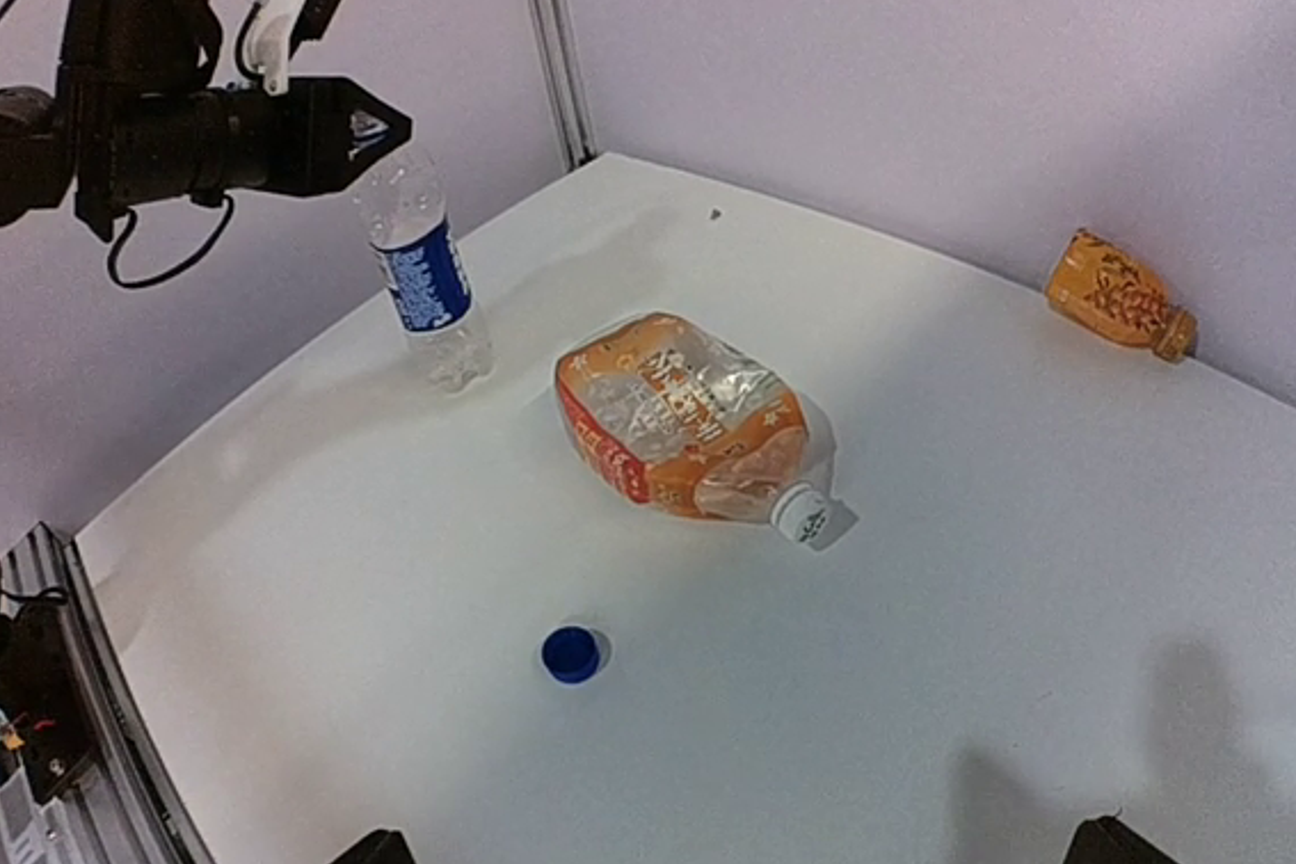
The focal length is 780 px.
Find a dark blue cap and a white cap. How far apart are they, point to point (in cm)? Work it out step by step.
Dark blue cap: at (570, 654), depth: about 41.6 cm
White cap: at (803, 513), depth: about 42.0 cm
Gap across the image: about 15.0 cm
Depth gap = 42.0 - 41.6 = 0.4 cm
Distance = sqrt(gap across the image^2 + depth gap^2) = sqrt(15.0^2 + 0.4^2) = 15.0 cm
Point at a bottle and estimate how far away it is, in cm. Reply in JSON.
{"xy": [401, 193], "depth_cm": 46.3}
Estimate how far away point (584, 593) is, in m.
0.447
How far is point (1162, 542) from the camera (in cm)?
42.7
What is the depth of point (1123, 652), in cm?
38.4
